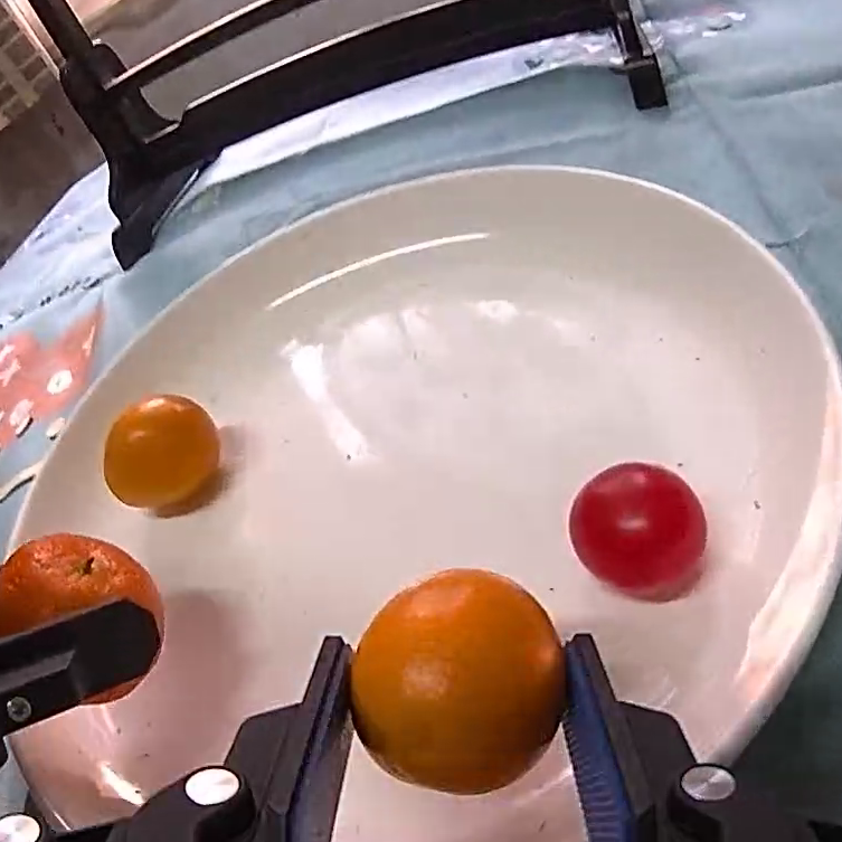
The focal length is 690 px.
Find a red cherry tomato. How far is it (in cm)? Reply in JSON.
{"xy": [637, 527], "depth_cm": 14.0}
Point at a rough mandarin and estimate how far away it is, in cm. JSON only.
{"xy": [71, 586], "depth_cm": 14.5}
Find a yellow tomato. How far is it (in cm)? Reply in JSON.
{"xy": [162, 452], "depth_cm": 20.5}
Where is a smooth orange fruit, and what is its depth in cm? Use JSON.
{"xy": [456, 678], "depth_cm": 10.2}
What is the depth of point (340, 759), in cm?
10.3
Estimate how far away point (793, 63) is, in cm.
27.8
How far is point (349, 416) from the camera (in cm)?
22.6
